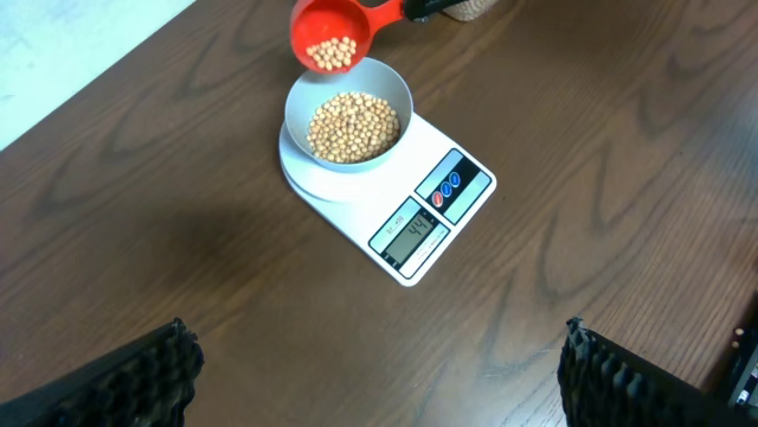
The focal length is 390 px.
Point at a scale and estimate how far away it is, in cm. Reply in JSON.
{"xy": [400, 206], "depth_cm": 39.6}
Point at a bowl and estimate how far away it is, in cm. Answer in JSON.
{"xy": [372, 78], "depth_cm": 39.5}
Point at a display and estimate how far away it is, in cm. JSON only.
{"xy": [417, 230], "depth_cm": 39.2}
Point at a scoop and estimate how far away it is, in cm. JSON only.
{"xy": [325, 19], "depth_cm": 31.1}
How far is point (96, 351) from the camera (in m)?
0.376
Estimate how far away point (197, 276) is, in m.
0.398
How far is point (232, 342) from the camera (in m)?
0.377
